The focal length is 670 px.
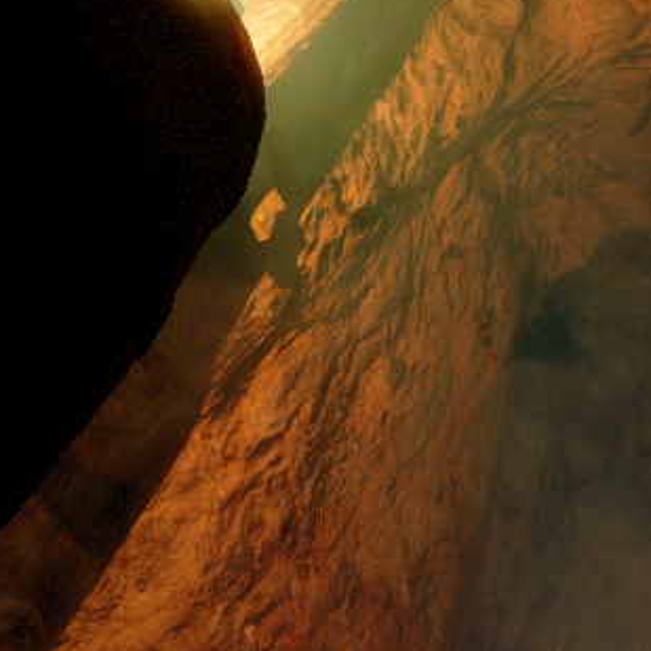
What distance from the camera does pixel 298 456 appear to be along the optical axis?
371cm

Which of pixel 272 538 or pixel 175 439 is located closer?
pixel 175 439

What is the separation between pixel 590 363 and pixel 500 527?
2.20 metres

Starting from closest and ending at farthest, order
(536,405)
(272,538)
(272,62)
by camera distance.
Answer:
(272,62) → (272,538) → (536,405)

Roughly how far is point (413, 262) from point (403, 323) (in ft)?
1.23

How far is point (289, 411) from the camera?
11.7ft

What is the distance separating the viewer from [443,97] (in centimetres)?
338

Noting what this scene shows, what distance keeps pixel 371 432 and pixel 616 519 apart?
5.48m

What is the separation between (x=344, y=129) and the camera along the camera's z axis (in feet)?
9.80

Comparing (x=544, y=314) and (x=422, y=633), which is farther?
(x=544, y=314)

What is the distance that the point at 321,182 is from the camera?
9.75 ft

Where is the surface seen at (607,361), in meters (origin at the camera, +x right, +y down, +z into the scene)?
(3.00, 0.34, 7.15)

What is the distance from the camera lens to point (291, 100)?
2569 mm

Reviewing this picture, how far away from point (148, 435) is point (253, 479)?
76 cm

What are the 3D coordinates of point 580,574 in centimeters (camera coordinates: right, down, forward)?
(302, 284, 842)

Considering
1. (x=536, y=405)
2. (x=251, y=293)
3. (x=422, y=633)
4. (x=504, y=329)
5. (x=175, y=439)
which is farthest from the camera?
(x=536, y=405)

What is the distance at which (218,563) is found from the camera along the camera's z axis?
337cm

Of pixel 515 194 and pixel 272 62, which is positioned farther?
pixel 515 194

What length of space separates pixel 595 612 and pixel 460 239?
6830 mm

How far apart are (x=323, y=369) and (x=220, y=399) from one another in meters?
0.66

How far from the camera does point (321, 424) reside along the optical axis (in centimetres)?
381

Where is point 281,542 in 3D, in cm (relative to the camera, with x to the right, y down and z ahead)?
(-21, 106, 369)

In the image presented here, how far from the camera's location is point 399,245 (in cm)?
386
